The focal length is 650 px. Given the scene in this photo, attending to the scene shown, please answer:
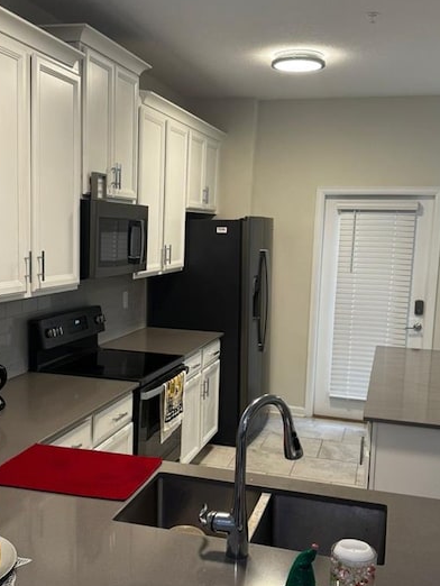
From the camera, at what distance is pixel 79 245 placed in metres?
3.07

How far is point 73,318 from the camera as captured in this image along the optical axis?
3533 mm

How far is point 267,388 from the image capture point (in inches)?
226

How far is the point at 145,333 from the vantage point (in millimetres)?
4636

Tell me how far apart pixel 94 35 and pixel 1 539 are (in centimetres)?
236

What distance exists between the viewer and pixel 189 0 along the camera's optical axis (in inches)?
122

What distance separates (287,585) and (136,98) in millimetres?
3047

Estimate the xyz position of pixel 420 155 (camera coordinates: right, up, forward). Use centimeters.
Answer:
(158, 108, 526)

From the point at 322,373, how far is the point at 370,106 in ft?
7.38

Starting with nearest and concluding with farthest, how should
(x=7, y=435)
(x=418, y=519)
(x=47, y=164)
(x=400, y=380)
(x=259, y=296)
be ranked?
(x=418, y=519) < (x=7, y=435) < (x=47, y=164) < (x=400, y=380) < (x=259, y=296)

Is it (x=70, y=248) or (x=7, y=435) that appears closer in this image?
(x=7, y=435)

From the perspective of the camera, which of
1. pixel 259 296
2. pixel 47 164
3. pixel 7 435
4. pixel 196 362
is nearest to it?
pixel 7 435

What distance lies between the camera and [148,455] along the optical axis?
3.35m

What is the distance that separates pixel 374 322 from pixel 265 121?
193 cm

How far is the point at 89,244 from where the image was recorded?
3.10 metres

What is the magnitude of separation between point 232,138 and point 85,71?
259 centimetres

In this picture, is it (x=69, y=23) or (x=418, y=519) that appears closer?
(x=418, y=519)

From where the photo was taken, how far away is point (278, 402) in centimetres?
153

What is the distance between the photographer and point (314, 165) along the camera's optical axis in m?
5.48

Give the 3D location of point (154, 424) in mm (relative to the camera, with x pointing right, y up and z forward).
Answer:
(-346, -696, 3388)

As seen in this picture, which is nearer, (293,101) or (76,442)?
(76,442)

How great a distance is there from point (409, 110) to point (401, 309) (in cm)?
158

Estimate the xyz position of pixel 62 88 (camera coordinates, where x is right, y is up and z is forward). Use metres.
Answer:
(-0.68, 0.88, 2.83)
